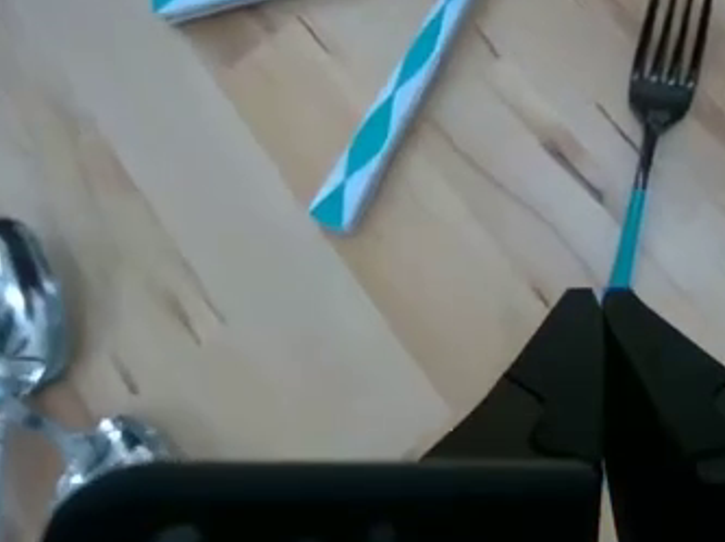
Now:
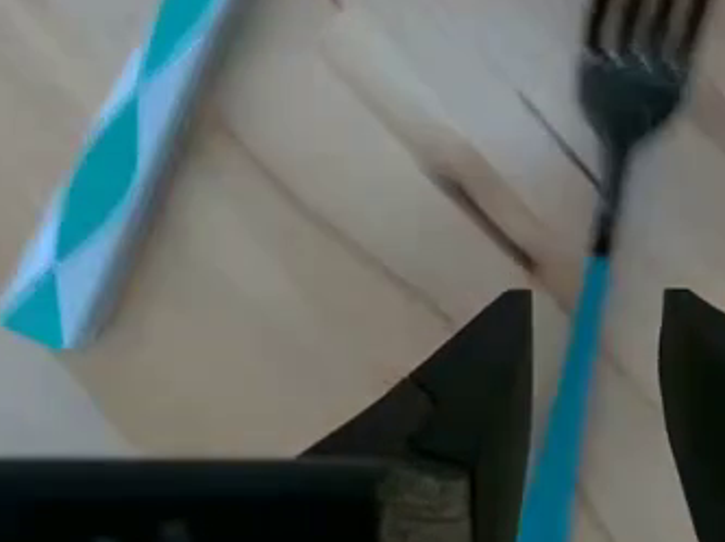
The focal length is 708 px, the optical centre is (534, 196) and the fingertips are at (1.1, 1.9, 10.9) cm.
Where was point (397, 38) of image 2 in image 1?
[528, 74]
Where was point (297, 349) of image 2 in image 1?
[466, 243]
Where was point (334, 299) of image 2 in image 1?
[488, 215]
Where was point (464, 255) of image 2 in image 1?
[563, 192]
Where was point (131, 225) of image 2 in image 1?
[382, 165]
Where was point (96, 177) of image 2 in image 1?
[368, 137]
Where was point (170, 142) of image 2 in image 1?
[406, 122]
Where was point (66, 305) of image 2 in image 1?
[347, 201]
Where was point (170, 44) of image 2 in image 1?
[411, 72]
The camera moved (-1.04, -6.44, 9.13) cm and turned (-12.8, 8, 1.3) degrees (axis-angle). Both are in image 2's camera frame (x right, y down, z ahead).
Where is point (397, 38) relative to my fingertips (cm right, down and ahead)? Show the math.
In image 1: (528, 74)
Lens distortion: small
Corrected for the turn = (528, 74) rotated by (12.8, -8, -1.3) degrees = (419, -100)
Shift in y = -100 - 38 = -138 px
Pixels from centre = -100 - 196 = -296 px
Depth = (focal length * move down - pixels from centre * move ahead) / shift = (708 * (-6.44) - (-296) * 9.13) / (-138) = (-4559.52 - (-2702.48)) / (-138) = -1857.04 / (-138) = 13.5 cm
Right of the camera = (x - centre x) * depth / focal length = (397 - 534) * 13.5 / 708 = -2.6 cm
Down from the camera = (y - centre y) * depth / focal length = (38 - 196) * 13.5 / 708 = -3.0 cm
Offset = (right, down, depth) - fingertips = (-2.6, -3.0, 13.5) - (1.1, 1.9, 10.9) = (-3.7, -4.9, 2.6) cm
Between the fingers? no
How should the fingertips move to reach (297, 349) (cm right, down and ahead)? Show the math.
In image 1: (466, 243)
Lens distortion: small
Corrected for the turn = (466, 243) rotated by (12.8, -8, -1.3) degrees = (362, 86)
Shift in y = 86 - 349 = -263 px
Pixels from centre = 86 - 196 = -110 px
Depth = (focal length * move down - pixels from centre * move ahead) / shift = (708 * (-6.44) - (-110) * 9.13) / (-263) = (-4559.52 - (-1004.3)) / (-263) = -3555.22 / (-263) = 13.5 cm
Right of the camera = (x - centre x) * depth / focal length = (297 - 534) * 13.5 / 708 = -4.5 cm
Down from the camera = (y - centre y) * depth / focal length = (349 - 196) * 13.5 / 708 = 2.9 cm
Offset = (right, down, depth) - fingertips = (-4.5, 2.9, 13.5) - (1.1, 1.9, 10.9) = (-5.6, 1.0, 2.6) cm
Between the fingers? no
